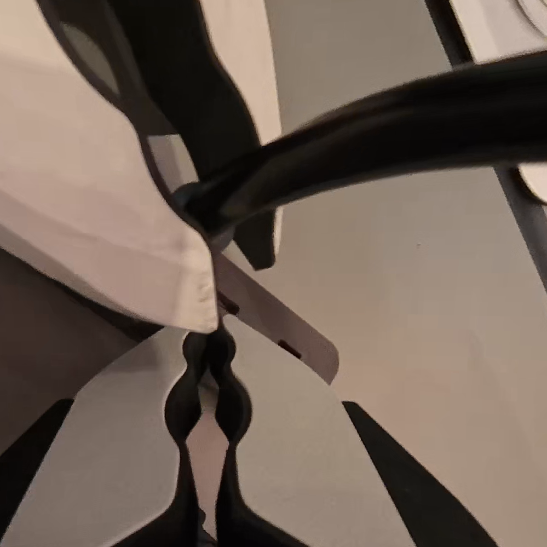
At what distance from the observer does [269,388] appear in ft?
0.326

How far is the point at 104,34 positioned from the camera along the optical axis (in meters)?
0.173

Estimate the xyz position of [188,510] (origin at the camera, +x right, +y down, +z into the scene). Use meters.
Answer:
(-0.015, 0.042, 0.070)

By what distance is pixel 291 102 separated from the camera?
0.684 ft

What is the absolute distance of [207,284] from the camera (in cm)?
8.2

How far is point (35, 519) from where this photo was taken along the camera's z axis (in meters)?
0.060

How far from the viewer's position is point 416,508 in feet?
0.234

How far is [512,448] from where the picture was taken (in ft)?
0.782

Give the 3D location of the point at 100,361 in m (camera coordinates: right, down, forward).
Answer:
(-0.062, 0.032, 0.146)

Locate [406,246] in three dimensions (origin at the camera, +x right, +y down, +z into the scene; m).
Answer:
(0.060, -0.009, 0.226)

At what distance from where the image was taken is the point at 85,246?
64mm

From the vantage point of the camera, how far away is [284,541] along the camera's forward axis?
0.204 feet
